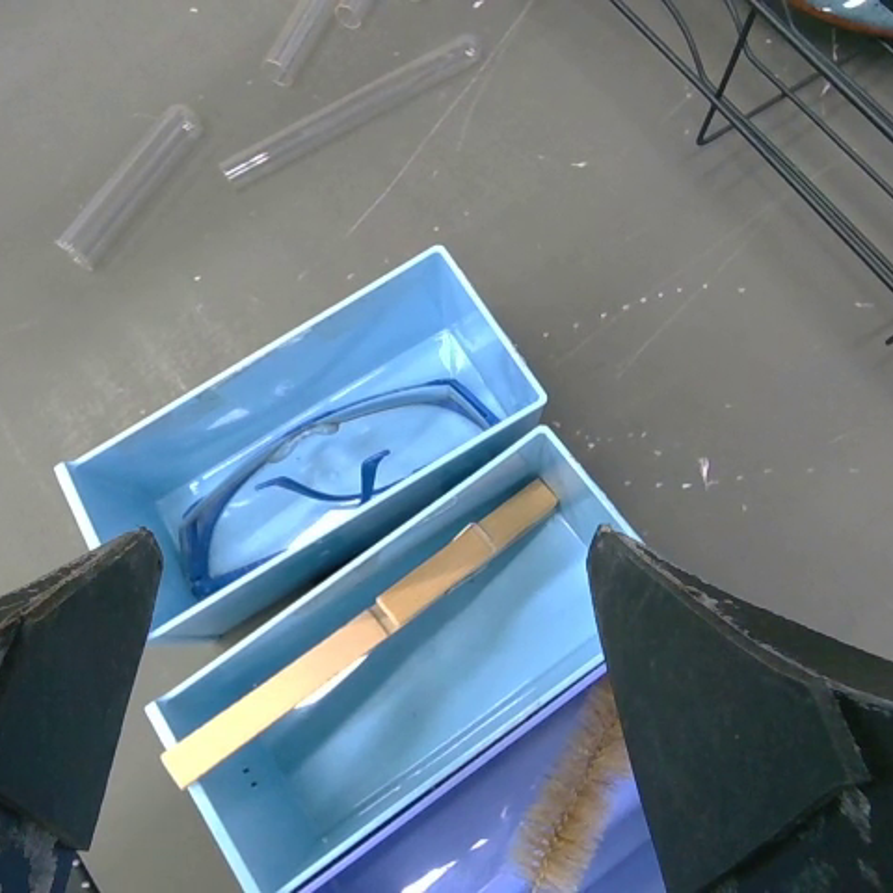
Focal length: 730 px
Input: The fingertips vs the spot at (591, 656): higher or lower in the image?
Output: Higher
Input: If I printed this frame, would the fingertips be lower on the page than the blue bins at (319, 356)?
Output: Yes
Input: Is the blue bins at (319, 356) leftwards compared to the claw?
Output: Yes
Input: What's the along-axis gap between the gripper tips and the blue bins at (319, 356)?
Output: ~5.5 inches
